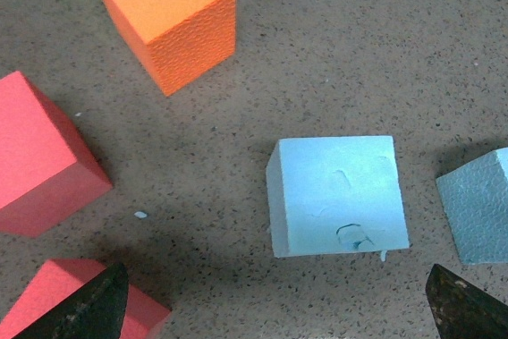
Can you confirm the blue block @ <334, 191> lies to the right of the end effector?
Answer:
Yep.
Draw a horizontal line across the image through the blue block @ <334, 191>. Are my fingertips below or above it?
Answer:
The fingertips appear below the blue block @ <334, 191> in the image.
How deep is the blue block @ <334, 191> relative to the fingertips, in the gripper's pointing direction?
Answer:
The blue block @ <334, 191>: 3.1in.
